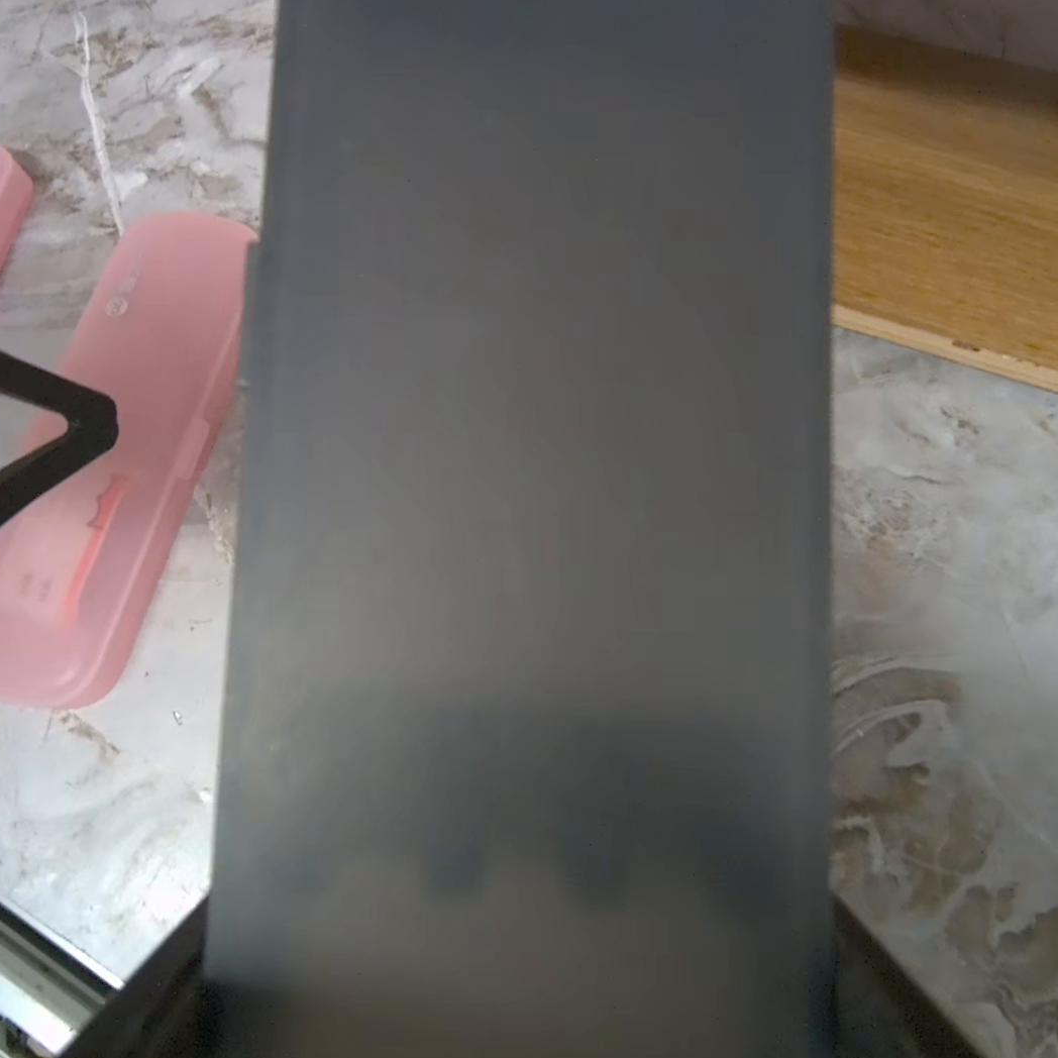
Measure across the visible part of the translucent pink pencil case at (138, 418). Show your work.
Real size ≈ 21.5 cm
Edges: (3, 701), (232, 222)
Size in pixels = √((232 - 3)² + (701 - 222)²) = 531 px
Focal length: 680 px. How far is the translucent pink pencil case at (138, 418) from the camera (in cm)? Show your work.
Depth = focal length × real size / size in pixels = 680 × 21.5 / 531 = 27.5 cm
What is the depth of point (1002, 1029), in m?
0.220
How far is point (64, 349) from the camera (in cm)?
33.1
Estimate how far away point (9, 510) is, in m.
0.184
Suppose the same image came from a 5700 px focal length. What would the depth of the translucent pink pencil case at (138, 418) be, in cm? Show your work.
Depth = focal length × real size / size in pixels = 5700 × 21.5 / 531 = 230.8 cm
